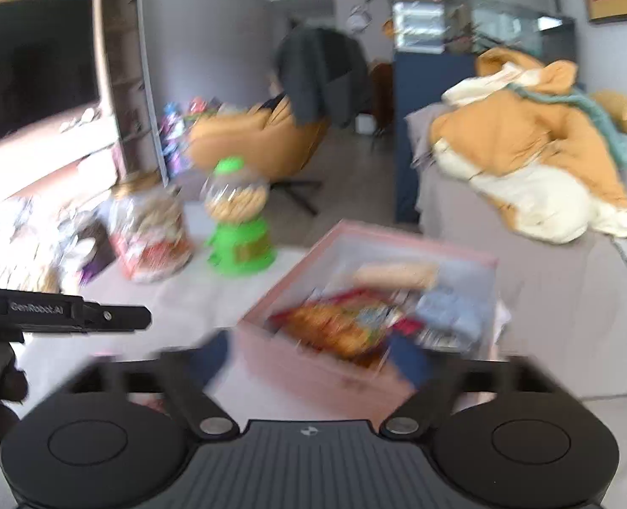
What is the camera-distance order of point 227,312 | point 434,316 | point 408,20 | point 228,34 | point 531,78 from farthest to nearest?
point 228,34 → point 408,20 → point 531,78 → point 227,312 → point 434,316

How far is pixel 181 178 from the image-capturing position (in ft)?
8.530

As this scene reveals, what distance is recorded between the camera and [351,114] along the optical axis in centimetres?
131.7

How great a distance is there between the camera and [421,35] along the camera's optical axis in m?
1.159

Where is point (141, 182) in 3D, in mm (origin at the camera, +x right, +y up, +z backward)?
(-233, 99, -377)

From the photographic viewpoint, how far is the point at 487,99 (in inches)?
30.87

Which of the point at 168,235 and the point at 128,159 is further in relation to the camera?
the point at 128,159

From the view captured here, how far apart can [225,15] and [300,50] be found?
2.987 meters

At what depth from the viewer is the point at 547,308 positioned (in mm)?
406

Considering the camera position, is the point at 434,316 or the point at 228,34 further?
the point at 228,34

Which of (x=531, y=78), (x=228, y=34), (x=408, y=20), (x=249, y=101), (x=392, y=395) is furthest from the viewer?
(x=249, y=101)

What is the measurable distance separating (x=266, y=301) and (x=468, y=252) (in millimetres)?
220

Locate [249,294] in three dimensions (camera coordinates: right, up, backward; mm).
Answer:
(-80, -49, -385)

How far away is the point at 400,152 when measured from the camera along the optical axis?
146.2 cm

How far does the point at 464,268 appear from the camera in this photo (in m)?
0.319

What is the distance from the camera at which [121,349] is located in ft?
0.994

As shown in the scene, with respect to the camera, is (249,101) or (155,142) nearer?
(155,142)

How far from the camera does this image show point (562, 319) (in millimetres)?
382

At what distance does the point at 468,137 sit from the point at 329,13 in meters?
4.840

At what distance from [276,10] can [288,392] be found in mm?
5585

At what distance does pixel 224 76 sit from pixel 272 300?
3.909m

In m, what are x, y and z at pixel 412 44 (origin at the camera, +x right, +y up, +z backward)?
(0.468, 0.997, -1.197)

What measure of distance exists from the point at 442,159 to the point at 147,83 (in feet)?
7.844
